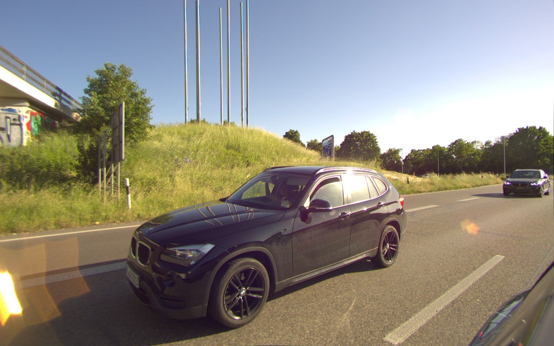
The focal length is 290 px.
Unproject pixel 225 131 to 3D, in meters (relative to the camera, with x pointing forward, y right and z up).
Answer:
(28.97, -4.87, 3.73)

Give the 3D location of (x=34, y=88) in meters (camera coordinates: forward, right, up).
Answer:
(15.57, -12.99, 4.28)

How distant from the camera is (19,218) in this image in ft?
22.6

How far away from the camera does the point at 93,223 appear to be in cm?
754

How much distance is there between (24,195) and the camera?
7.38 metres

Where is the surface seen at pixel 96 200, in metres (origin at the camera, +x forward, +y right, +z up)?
(8.91, -5.50, -0.93)

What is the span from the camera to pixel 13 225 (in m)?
6.77

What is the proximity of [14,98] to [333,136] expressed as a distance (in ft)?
159

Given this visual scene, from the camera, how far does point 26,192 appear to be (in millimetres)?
7819

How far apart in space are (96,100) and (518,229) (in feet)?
70.7

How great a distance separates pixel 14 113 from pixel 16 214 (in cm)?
1237

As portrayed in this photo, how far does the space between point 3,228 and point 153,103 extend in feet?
50.2

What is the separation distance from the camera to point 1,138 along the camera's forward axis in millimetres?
15181

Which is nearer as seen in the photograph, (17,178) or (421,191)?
(17,178)

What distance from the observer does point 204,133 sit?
91.0 ft

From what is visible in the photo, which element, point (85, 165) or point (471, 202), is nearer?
point (85, 165)

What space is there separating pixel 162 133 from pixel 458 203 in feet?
69.5

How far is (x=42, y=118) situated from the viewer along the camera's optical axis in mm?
17734

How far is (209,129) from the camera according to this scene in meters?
29.1

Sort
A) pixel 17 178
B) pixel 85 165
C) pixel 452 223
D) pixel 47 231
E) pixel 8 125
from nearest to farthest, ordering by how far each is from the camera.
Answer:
pixel 47 231, pixel 452 223, pixel 17 178, pixel 85 165, pixel 8 125

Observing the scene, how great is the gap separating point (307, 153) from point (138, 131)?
16.9 metres

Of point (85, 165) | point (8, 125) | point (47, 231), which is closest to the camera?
point (47, 231)

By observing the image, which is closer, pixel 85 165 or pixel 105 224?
pixel 105 224
